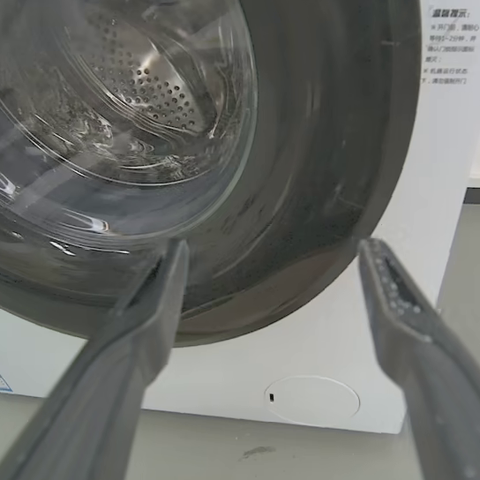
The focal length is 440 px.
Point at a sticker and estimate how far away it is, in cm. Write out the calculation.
Location: (450, 25)
Opposite edges: (449, 87), (455, 7)
Size in pixels = √((455 − 449)² + (87 − 7)²) = 80 px
Actual size ≈ 4.7 cm
Distance = focal length × actual size / size in pixels = 440 × 4.7 / 80 = 25.9 cm
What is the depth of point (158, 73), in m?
0.371
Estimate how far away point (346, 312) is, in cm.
43.0
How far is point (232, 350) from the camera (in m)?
0.509
